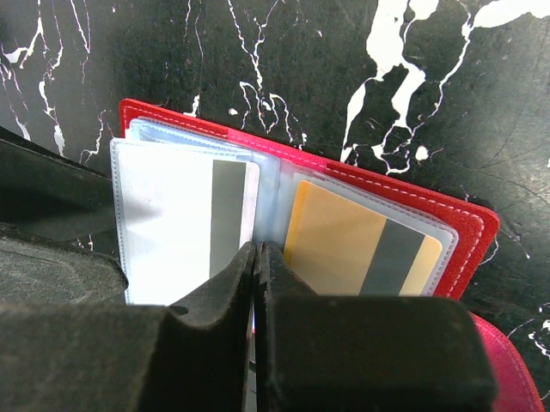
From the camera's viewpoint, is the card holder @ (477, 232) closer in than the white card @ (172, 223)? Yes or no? Yes
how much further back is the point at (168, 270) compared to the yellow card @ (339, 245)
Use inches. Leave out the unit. 1.8
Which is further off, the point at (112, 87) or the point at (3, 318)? point at (112, 87)
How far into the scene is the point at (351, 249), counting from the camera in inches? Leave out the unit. 4.8
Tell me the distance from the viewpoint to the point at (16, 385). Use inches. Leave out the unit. 1.1
